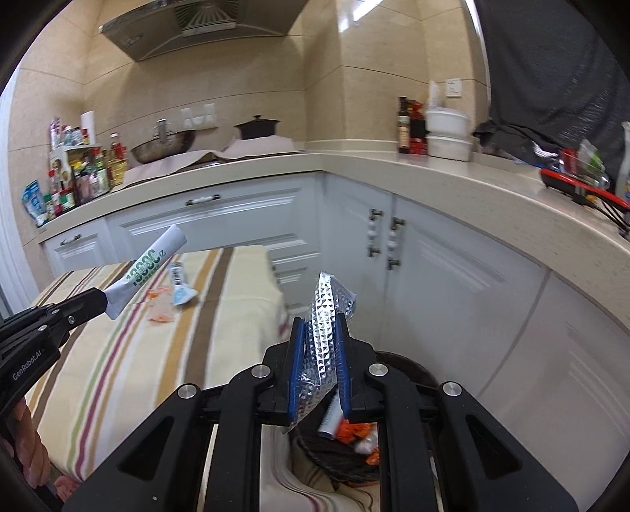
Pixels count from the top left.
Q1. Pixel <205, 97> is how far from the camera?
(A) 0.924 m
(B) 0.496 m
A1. A

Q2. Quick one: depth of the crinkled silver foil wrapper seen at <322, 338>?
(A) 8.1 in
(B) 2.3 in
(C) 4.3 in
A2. C

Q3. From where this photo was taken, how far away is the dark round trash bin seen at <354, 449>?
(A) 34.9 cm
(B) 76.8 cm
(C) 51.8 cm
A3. A

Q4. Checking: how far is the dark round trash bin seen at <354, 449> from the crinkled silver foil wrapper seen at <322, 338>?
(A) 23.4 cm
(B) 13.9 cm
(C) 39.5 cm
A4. C

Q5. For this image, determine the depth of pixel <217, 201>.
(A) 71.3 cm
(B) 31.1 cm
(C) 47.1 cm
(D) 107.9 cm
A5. A

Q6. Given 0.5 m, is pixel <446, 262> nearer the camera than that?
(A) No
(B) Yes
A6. B

